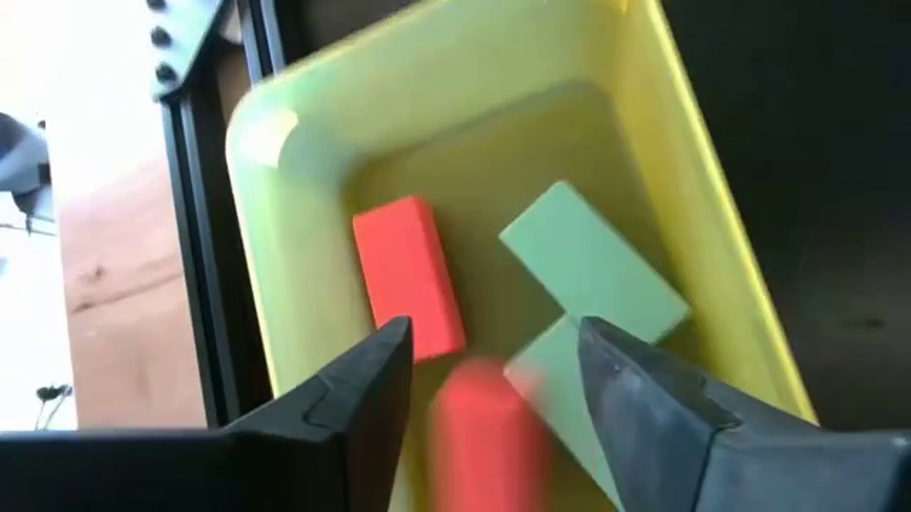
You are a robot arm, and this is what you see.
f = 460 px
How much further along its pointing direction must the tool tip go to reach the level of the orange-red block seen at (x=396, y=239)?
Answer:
~2.6 inches
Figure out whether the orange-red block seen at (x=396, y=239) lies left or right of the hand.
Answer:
left
